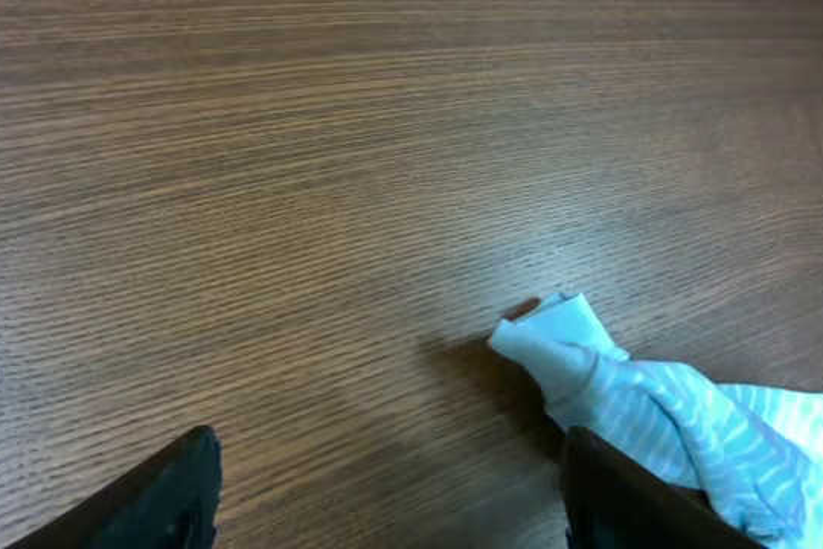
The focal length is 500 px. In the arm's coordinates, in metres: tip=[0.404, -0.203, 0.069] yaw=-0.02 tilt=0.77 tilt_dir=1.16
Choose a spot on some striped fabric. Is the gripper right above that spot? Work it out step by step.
Striped fabric: at (640, 401)
Where the gripper would land: (311, 427)
Error right in the image ≈ 0.115 m
Error up in the image ≈ 0.009 m
Image right, in the arm's axes = (cos(yaw), sin(yaw)) = (cos(-0.02), sin(-0.02)) = (1.000, -0.020)
Image up, in the arm's axes = (-sin(yaw), cos(yaw)) = (0.020, 1.000)
Move = error right · image right + error up · image up = 0.115 · (1.000, -0.020) + 0.009 · (0.020, 1.000) = (0.115, 0.007) m
Goal = tip + move = (0.404, -0.203) + (0.115, 0.007) = (0.519, -0.196) m
Length of the move = √(0.115² + 0.007²) = 0.115 m
Lined up (within 0.02 m)? 0.115 ≥ 0.02, so no
